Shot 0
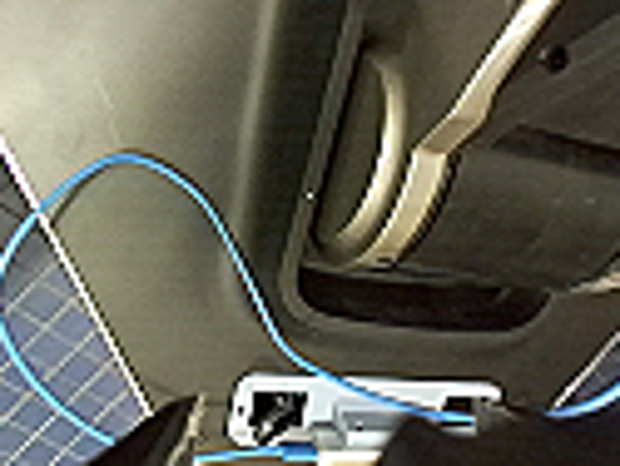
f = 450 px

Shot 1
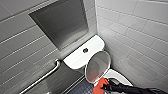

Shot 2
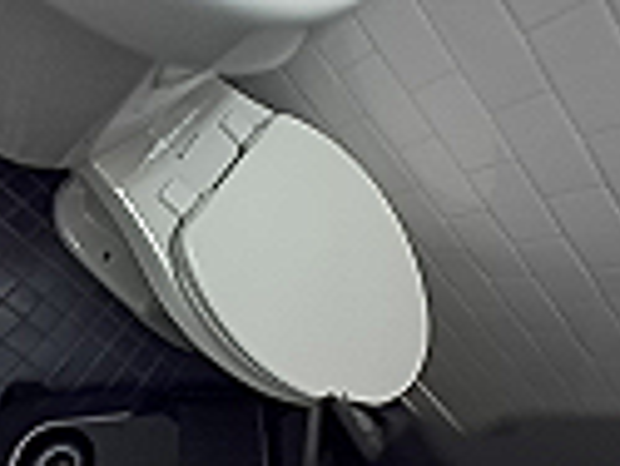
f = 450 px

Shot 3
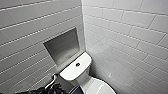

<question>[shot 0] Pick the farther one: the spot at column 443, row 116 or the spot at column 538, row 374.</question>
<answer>the spot at column 538, row 374</answer>
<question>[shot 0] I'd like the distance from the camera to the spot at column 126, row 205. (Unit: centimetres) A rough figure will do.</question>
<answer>approx. 25 cm</answer>
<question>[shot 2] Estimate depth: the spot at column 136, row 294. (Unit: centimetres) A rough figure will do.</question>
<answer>approx. 88 cm</answer>
